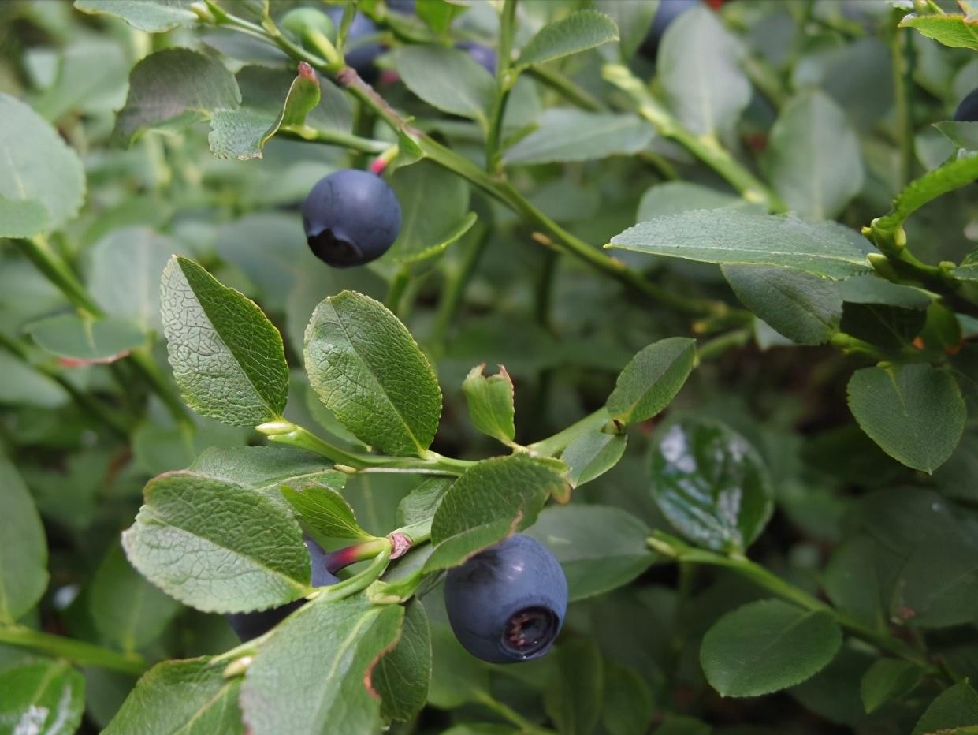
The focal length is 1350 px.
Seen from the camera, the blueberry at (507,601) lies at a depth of eighty-five millimetres.
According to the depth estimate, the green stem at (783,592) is one hundred ten millimetres from the camera.
